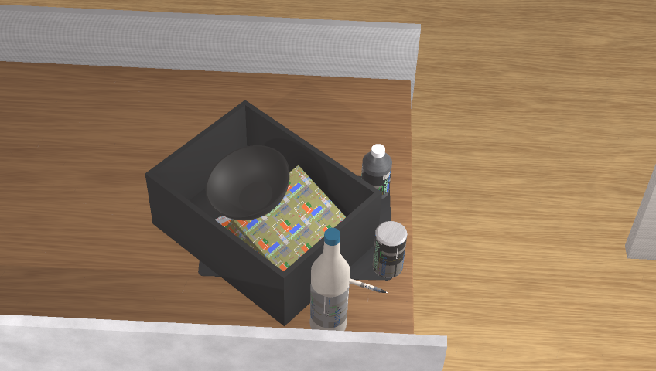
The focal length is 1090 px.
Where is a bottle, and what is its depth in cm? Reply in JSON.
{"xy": [377, 168], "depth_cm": 241.9}
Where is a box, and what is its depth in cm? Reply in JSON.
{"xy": [290, 222], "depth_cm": 233.5}
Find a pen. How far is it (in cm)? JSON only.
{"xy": [367, 286], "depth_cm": 232.6}
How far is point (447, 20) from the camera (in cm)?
391.8
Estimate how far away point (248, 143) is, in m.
2.532
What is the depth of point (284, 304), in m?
2.204
